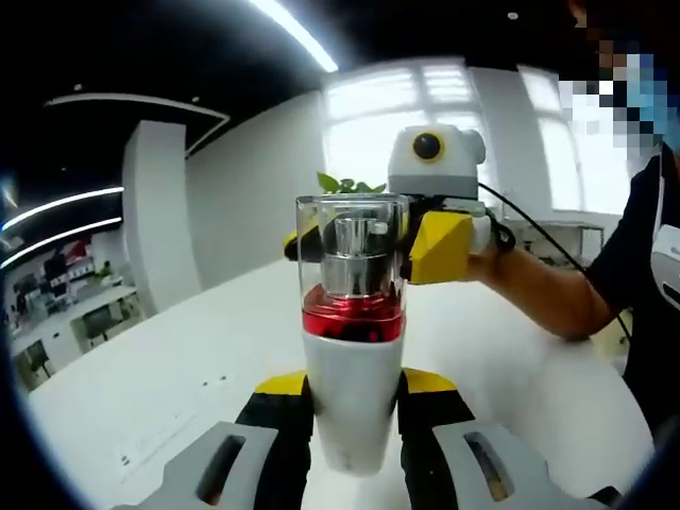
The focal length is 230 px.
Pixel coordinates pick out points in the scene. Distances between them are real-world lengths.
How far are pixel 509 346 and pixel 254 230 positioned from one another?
9.644ft

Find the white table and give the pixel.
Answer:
(159,383)

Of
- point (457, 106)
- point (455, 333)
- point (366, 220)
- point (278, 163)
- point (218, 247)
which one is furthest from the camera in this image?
point (218, 247)

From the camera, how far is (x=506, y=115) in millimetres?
1530

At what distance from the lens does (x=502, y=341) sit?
0.29 metres

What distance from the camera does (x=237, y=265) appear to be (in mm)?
2948

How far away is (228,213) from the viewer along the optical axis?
9.165ft

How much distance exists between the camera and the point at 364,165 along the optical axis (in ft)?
7.22

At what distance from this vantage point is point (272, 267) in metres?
1.16

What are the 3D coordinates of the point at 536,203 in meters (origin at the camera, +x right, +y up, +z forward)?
(1.887, 0.663, 1.653)

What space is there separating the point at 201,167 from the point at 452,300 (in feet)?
12.95

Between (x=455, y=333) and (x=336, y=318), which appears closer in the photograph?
(x=336, y=318)

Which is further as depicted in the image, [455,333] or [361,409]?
[455,333]

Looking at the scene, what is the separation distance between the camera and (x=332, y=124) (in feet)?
7.15

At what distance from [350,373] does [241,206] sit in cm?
313.4

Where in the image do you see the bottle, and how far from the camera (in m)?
(352, 351), 0.073 m

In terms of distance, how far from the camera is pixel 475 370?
0.816 feet

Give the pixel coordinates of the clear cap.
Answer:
(352,250)

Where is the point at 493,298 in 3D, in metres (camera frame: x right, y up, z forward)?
(0.329, -0.068, 0.444)

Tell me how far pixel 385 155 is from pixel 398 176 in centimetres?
224.7
